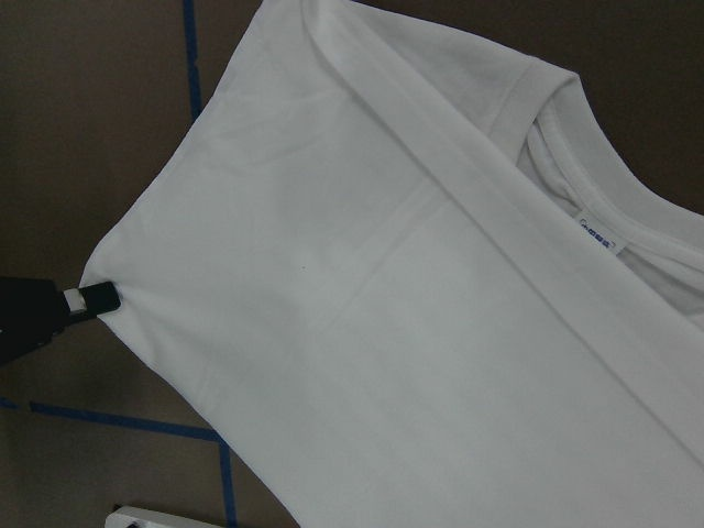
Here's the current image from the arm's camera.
**Estimate depth: pixel [133, 250]. I need it in inches. Leave out the unit.**
15.7

**Does pixel [178, 483] appear closer to the camera than pixel [575, 50] in this picture? True or false?**
False.

**In the actual world, pixel [24, 510] is how far from pixel [21, 180] (inches)? Leave out the unit.**
13.4

**distance from camera to pixel [24, 510] (inches)? Leave out the unit.**
20.6

**i need the depth for pixel [517, 378]
I need it in inches. Leave out the unit.**
12.3

**Which has the larger depth value, pixel [134, 21] or pixel [21, 180]?**
pixel [21, 180]

**Measure how far pixel [178, 483] and pixel [134, 21] are from each other. I need it in inches. Leave out the unit.**
14.8

